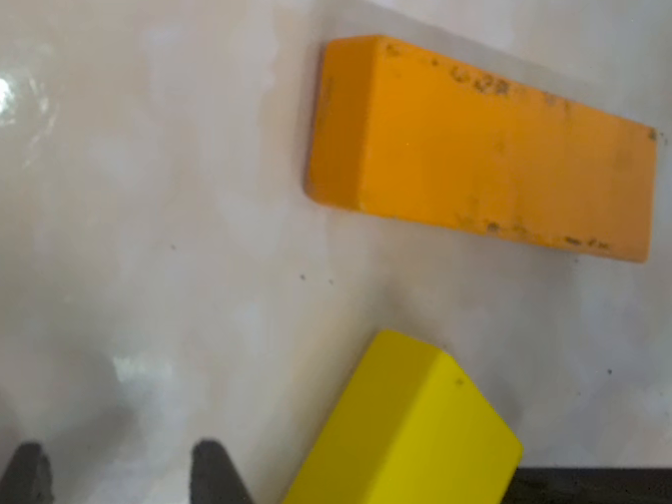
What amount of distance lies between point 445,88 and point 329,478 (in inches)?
2.57

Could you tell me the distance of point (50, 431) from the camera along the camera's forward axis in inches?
3.86

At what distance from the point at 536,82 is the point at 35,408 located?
0.127m

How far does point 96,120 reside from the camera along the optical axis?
96 mm

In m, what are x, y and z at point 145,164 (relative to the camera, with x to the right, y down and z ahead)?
(-0.029, -0.012, 0.103)

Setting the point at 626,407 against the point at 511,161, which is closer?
the point at 511,161

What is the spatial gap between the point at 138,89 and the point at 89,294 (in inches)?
1.21

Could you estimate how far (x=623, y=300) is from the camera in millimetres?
200

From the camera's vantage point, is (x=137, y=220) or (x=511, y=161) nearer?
(x=137, y=220)

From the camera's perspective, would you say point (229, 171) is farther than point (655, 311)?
No

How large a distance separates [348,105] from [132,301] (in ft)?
0.156

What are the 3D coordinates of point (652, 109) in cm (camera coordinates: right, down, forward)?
(7.8, -3.7, 20.2)

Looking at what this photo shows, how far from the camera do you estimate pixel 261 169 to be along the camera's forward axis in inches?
4.65

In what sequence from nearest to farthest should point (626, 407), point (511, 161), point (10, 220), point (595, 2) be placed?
point (10, 220) → point (511, 161) → point (595, 2) → point (626, 407)

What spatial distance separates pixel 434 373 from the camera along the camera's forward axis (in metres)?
0.129

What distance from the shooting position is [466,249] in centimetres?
15.7

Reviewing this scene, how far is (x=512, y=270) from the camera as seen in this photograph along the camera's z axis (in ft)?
0.552

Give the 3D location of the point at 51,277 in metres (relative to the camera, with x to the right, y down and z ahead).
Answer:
(-0.041, 0.004, 0.094)

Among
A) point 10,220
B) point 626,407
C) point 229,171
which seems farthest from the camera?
point 626,407

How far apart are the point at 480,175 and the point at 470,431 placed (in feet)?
0.137

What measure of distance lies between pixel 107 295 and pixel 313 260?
41 mm

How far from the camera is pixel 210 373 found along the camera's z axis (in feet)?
0.381

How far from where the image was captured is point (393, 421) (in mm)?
126
